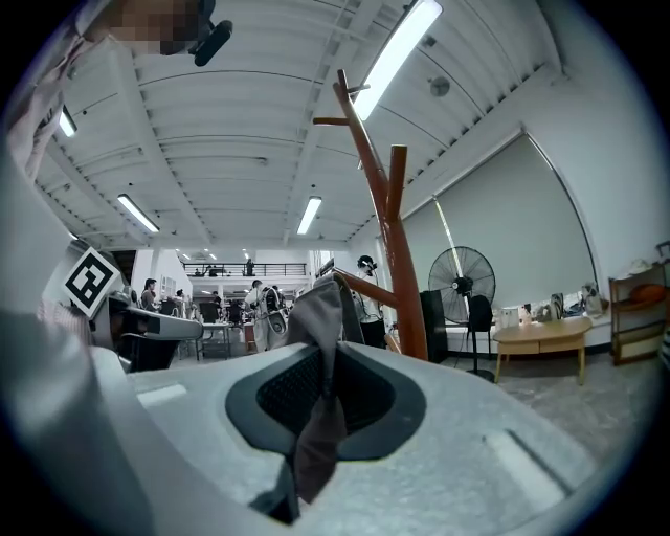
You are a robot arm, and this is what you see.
the coat stand at (396, 245) camera depth (metres) ... 0.2
depth reading for the spot at (293, 248) (metres) ... 4.1
nearer the camera, the spot at (425, 235) or the spot at (417, 309) ... spot at (417, 309)
est. distance the spot at (196, 345) to the coat stand at (396, 245) (metres) ... 4.1
